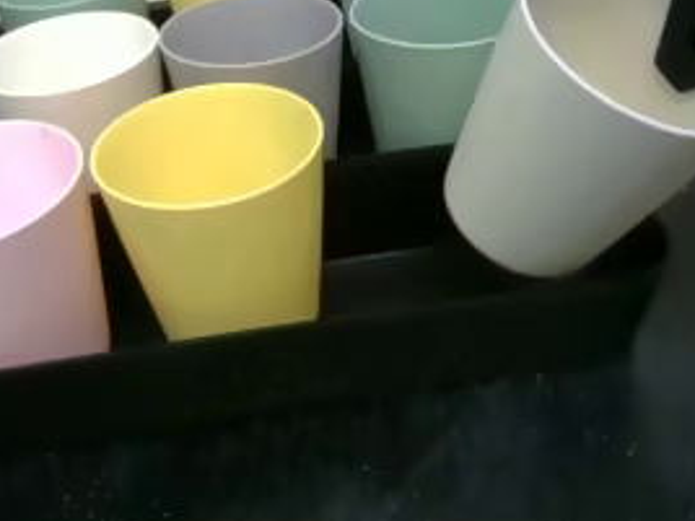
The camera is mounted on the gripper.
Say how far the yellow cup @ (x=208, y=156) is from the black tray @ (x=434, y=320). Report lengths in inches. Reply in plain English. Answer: From the yellow cup @ (x=208, y=156) to the black tray @ (x=434, y=320) it is 3.8 inches.
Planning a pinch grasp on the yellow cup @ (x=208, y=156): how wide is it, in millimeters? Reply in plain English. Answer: A gripper closing on the yellow cup @ (x=208, y=156) needs an opening of about 64 millimeters.
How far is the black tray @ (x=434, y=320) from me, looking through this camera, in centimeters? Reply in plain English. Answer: The camera is separated from the black tray @ (x=434, y=320) by 26.8 centimeters.
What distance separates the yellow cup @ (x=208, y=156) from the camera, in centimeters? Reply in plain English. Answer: The yellow cup @ (x=208, y=156) lies at roughly 29.9 centimeters from the camera.
